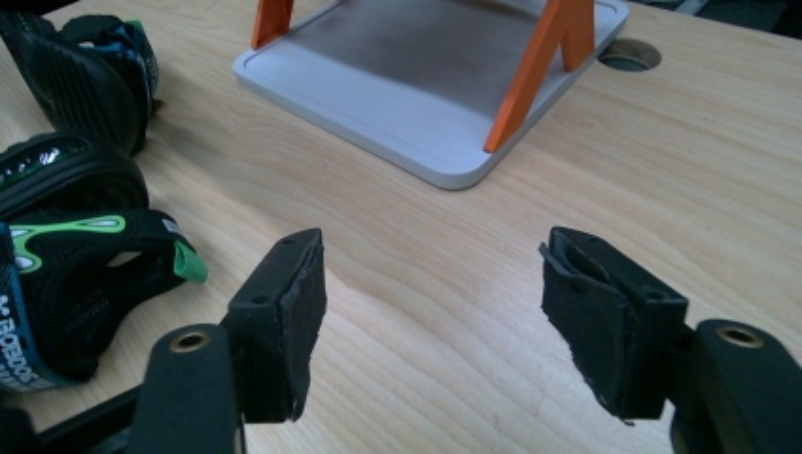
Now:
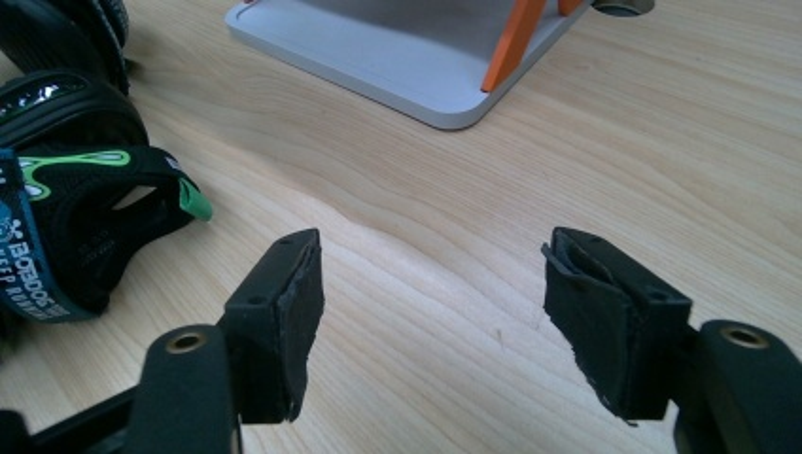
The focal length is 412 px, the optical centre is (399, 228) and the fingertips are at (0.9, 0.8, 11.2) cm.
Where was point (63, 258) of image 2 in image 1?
[50, 331]
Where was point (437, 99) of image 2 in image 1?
[440, 159]
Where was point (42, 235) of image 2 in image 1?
[29, 309]
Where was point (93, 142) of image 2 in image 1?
[91, 205]
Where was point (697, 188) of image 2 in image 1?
[705, 260]
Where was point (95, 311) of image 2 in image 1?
[81, 379]
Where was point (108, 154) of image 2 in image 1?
[104, 220]
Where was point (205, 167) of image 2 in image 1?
[204, 222]
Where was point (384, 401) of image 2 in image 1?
out of view
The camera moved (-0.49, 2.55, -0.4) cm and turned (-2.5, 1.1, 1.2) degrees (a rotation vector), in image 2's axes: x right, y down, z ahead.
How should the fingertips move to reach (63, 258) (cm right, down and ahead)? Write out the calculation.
In image 1: (50, 331)
Lens distortion: small
Without the rotation = (50, 331) rotated by (2.5, -1.1, -1.2) degrees = (42, 321)
Disparity in y = 321 − 258 = 63 px
Pixels from centre = 321 − 228 = 93 px
Depth = (focal length × move down − pixels from centre × move ahead) ÷ disparity = (412 × 2.55 − 93 × (-0.4)) ÷ 63 = (1050.6 − (-37.2)) ÷ 63 = 1087.8 ÷ 63 = 17.3 cm
Right of the camera ≈ -14.3 cm
Down from the camera ≈ 1.3 cm
Offset = (right, down, depth) − fingertips = (-14.3, 1.3, 17.3) − (0.9, 0.8, 11.2) = (-15.2, 0.5, 6.1) cm
If I closed now, would that point be between the fingertips? no
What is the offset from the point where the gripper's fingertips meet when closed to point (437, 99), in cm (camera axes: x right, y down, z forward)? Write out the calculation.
In image 1: (440, 159)
Lens distortion: small
Without the rotation = (440, 159) rotated by (2.5, -1.1, -1.2) degrees = (431, 140)
Disparity in y = 140 − 99 = 41 px
Pixels from centre = 140 − 228 = -88 px
Depth = (focal length × move down − pixels from centre × move ahead) ÷ disparity = (412 × 2.55 − (-88) × (-0.4)) ÷ 41 = (1050.6 − 35.2) ÷ 41 = 1015.4 ÷ 41 = 24.8 cm
Right of the camera = (x − centre x) × depth ÷ focal length = (437 − 399) × 24.8 ÷ 412 = 2.3 cm
Down from the camera = (y − centre y) × depth ÷ focal length = (99 − 228) × 24.8 ÷ 412 = -7.8 cm
Offset = (right, down, depth) − fingertips = (2.3, -7.8, 24.8) − (0.9, 0.8, 11.2) = (1.4, -8.6, 13.6) cm
If I closed now, would that point be between the fingertips? no
